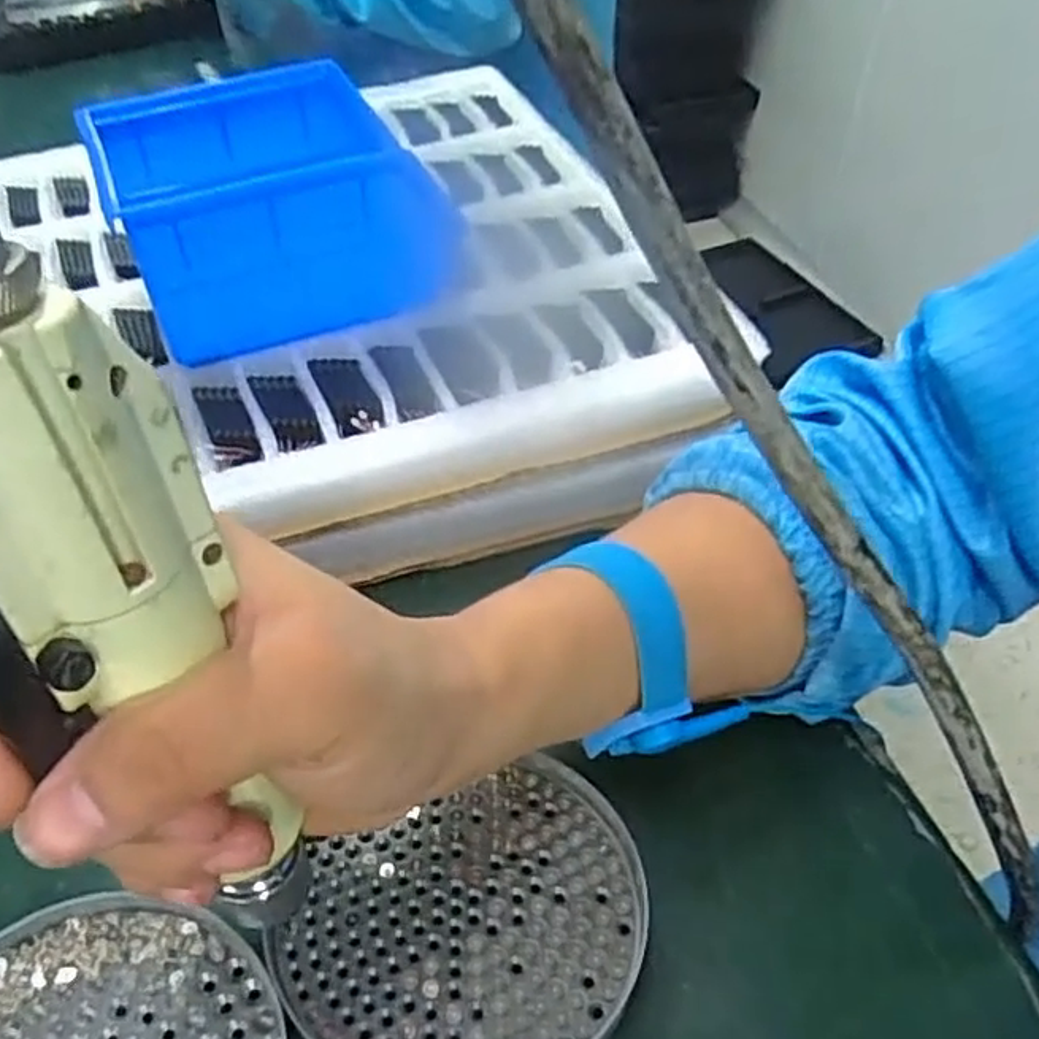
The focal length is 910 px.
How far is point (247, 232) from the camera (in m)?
0.347
